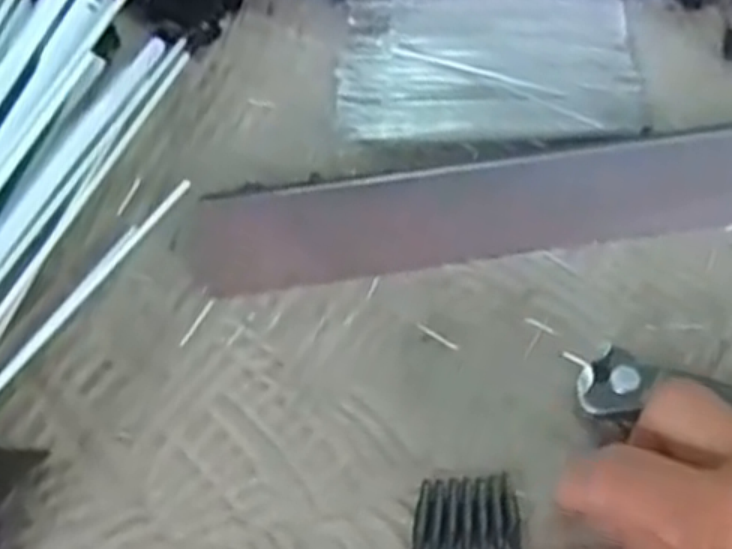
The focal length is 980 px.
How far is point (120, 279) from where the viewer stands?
376 millimetres

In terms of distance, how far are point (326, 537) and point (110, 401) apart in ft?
0.302

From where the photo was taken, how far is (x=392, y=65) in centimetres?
42.8

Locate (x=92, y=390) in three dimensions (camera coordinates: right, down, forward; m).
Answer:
(-0.094, 0.040, 0.352)

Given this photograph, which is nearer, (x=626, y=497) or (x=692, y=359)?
(x=626, y=497)

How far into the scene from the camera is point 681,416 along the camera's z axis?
0.905ft

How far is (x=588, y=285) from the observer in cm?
36.2

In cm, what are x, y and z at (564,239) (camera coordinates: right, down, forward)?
(7.6, -1.4, 37.4)

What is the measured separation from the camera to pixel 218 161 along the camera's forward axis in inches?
16.11

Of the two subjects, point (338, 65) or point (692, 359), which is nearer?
point (692, 359)

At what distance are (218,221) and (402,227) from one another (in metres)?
0.067

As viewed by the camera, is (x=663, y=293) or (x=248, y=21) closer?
(x=663, y=293)

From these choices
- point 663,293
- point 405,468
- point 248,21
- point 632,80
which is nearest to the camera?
point 405,468

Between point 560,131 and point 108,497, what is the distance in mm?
220

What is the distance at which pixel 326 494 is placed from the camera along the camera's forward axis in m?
0.322

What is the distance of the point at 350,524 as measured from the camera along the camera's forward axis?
12.39 inches

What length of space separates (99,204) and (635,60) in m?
0.227

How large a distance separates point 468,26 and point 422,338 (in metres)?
0.162

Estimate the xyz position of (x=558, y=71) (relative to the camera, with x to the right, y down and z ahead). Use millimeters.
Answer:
(83, -88, 418)

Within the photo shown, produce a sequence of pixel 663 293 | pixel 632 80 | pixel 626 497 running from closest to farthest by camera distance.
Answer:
pixel 626 497, pixel 663 293, pixel 632 80

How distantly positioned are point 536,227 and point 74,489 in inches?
7.33

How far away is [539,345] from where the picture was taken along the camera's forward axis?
347mm

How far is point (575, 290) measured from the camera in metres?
0.361
